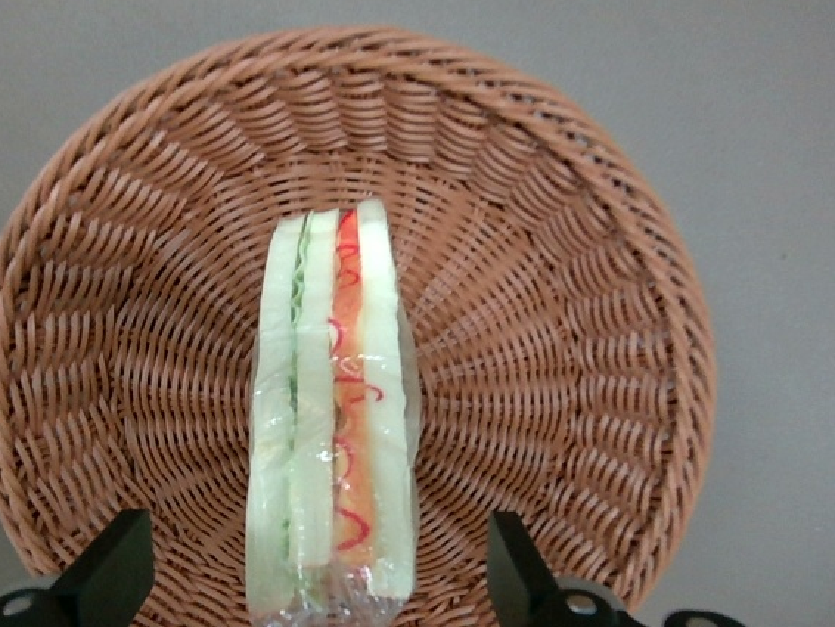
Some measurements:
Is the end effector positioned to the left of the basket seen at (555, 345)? Yes.
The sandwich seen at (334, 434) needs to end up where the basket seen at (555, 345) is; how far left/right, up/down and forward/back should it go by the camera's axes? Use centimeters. Right 9.6 centimeters / up 2.5 centimeters / forward 9.4 centimeters.
